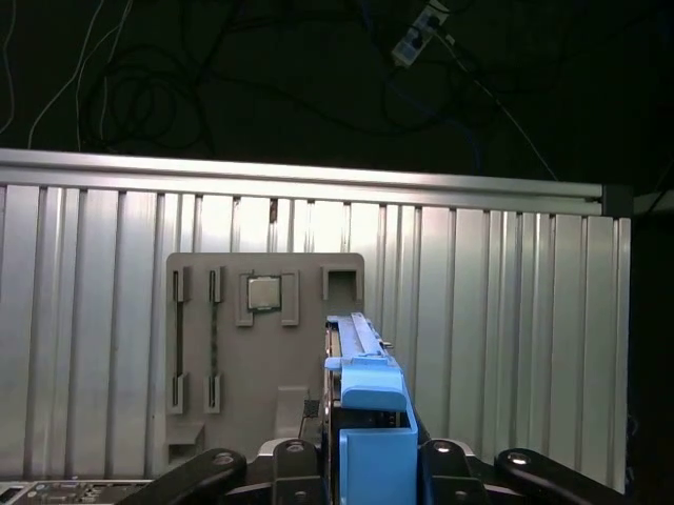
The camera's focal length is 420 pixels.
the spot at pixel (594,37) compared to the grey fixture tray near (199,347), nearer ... The grey fixture tray near (199,347).
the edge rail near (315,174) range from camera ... 18.0 inches.
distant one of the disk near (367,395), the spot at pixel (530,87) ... The spot at pixel (530,87).
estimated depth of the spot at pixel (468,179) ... 18.5 inches.
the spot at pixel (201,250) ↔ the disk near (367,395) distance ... 14.5 inches.
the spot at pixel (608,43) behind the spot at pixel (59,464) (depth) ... 38.3 inches.
